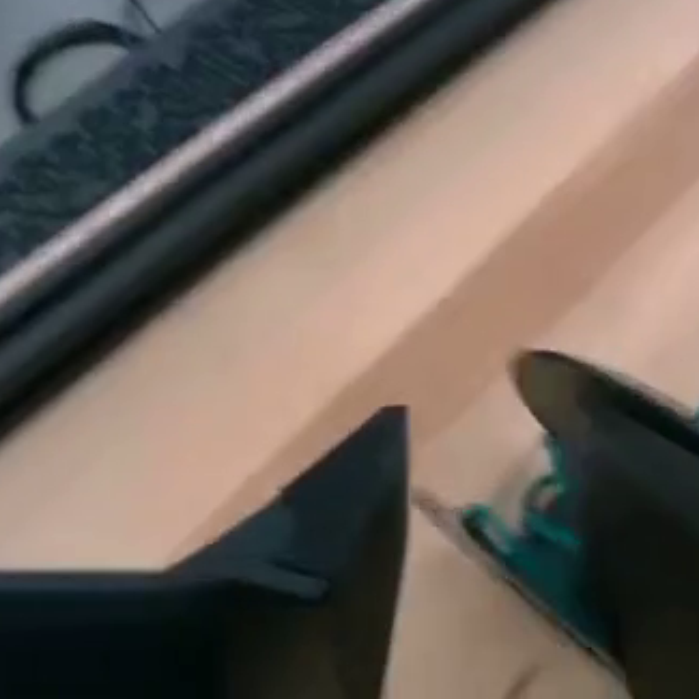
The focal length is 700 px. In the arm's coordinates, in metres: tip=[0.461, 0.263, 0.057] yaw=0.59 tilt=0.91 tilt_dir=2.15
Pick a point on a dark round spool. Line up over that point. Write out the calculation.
Dark round spool: at (560, 388)
Spot straight below the gripper: (469, 534)
Gap right in the picture ≈ 0.011 m
Gap up in the picture ≈ 0.007 m
Picture right, in the arm's axes = (cos(yaw), sin(yaw)) = (cos(0.59), sin(0.59)) = (0.831, 0.556)
Picture up, in the arm's axes = (-sin(yaw), cos(yaw)) = (-0.556, 0.831)
Move = gap right × picture right + gap up × picture up = 0.011 × (0.831, 0.556) + 0.007 × (-0.556, 0.831) = (0.005, 0.012) m
Target = tip + move = (0.461, 0.263) + (0.005, 0.012) = (0.466, 0.275) m
Distance to move = √(0.005² + 0.012²) = 0.013 m
Lined up before the move (within 0.02 m)? 0.013 < 0.02, so yes
